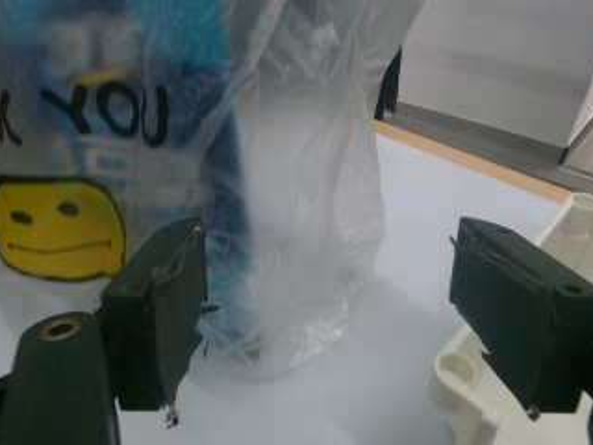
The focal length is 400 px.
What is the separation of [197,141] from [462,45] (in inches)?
68.37

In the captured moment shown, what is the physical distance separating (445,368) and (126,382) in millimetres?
161

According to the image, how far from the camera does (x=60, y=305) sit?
336 mm

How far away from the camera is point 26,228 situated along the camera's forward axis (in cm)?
24.4

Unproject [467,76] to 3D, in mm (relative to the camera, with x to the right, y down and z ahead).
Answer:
(715, -607, 1674)

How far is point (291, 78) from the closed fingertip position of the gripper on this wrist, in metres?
0.105

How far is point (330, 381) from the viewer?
0.275m

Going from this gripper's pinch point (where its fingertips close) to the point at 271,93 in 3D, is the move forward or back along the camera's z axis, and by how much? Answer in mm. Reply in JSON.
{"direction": "forward", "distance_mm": 73}

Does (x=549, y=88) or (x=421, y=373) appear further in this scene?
(x=549, y=88)

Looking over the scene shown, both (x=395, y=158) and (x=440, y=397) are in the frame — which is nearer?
(x=440, y=397)

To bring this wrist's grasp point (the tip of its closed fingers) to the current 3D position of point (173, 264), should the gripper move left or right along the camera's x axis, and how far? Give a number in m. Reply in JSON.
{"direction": "left", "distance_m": 0.033}

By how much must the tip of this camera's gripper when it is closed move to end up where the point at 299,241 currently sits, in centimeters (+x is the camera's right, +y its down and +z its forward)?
(-0.7, 0.5, 12.1)

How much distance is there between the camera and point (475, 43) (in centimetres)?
158.6

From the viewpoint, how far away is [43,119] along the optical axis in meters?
0.209

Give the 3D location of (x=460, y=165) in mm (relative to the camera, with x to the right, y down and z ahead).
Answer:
(190, -66, 466)

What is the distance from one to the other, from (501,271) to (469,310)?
0.052 feet

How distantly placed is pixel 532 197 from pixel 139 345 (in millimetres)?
444

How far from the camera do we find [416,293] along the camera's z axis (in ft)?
1.079

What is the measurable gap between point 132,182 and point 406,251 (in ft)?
0.798

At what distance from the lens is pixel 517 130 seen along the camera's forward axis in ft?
5.412

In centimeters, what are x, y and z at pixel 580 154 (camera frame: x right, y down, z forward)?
(116.7, -27.8, 164.3)

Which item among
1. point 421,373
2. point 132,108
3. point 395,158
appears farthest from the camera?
point 395,158

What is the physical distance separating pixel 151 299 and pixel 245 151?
13.1 centimetres

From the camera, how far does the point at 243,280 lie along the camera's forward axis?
0.743 ft

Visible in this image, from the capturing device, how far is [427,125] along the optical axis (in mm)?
1839

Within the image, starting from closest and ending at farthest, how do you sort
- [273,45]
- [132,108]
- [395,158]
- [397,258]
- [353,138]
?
[273,45], [132,108], [353,138], [397,258], [395,158]

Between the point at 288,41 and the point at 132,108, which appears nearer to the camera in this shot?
the point at 288,41
